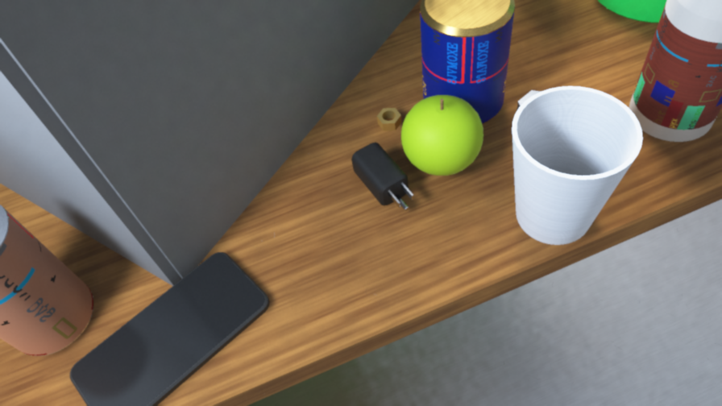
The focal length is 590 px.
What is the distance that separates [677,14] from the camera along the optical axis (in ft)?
1.385

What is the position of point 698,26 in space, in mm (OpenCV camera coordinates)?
(236, -123, 412)

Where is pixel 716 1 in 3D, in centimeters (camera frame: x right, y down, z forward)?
(24.1, -13.6, 39.8)

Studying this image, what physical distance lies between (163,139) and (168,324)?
144 millimetres

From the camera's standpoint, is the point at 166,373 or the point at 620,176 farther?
the point at 166,373

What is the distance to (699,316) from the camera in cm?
126.9

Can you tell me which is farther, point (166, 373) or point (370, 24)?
point (370, 24)

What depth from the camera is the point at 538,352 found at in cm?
126.3

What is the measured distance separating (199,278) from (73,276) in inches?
3.65

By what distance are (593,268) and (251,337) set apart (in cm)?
111.1

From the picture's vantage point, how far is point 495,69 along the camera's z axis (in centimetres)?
48.2

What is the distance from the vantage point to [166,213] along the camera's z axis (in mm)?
423

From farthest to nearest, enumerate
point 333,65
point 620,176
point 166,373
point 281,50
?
1. point 333,65
2. point 281,50
3. point 166,373
4. point 620,176

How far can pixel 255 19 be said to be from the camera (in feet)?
1.398

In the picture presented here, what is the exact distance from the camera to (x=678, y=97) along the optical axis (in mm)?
462

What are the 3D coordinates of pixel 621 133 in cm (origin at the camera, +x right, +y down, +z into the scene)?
(17.9, -4.8, 40.5)

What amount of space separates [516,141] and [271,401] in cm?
103.6

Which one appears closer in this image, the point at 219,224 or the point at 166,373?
the point at 166,373

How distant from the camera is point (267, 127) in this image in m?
0.490

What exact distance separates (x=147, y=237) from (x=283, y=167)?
0.149 m

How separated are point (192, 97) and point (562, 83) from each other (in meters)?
0.341

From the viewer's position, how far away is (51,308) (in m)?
0.417

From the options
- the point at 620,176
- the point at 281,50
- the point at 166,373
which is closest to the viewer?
the point at 620,176
